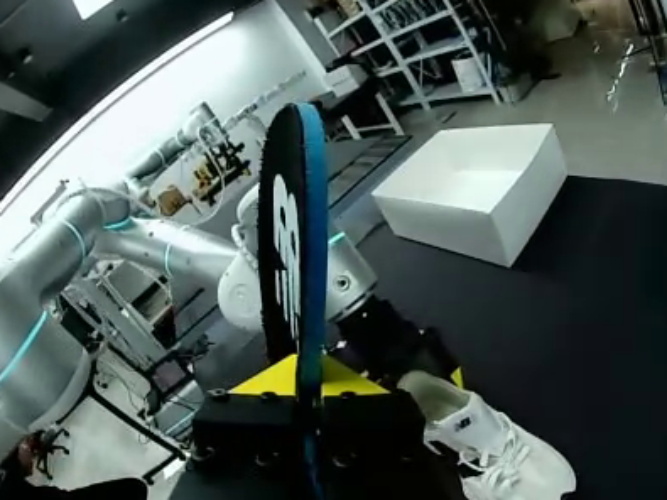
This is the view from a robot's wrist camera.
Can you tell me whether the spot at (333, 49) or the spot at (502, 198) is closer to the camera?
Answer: The spot at (502, 198)
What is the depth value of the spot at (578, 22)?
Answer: Roughly 3295 mm
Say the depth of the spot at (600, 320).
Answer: Roughly 428 mm
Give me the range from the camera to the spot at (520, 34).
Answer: Roughly 2963 mm
